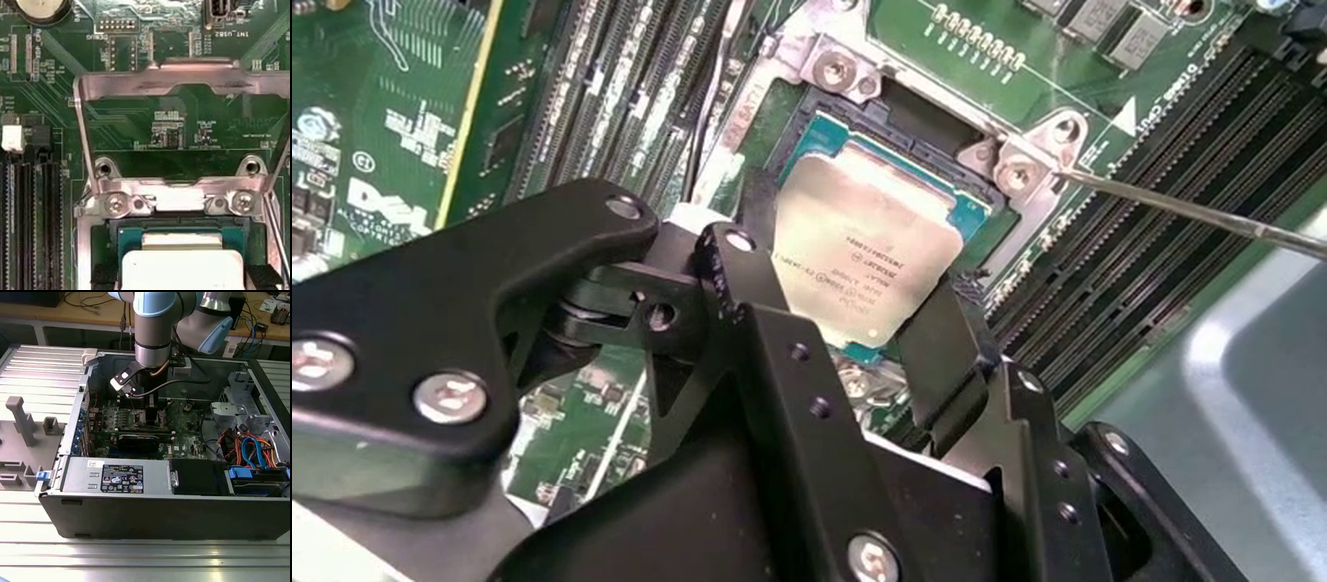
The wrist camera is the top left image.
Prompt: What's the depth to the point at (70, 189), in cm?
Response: 16.4 cm from the camera.

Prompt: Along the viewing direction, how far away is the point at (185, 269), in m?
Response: It's roughly 0.149 m from the lens.

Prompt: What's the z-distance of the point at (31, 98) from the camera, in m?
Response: Close to 0.164 m.

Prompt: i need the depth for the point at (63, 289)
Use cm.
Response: Somewhere near 16.4 cm.

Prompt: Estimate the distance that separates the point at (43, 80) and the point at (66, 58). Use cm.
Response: That's roughly 1.2 cm.

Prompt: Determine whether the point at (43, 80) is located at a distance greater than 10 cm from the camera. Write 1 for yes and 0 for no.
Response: 1

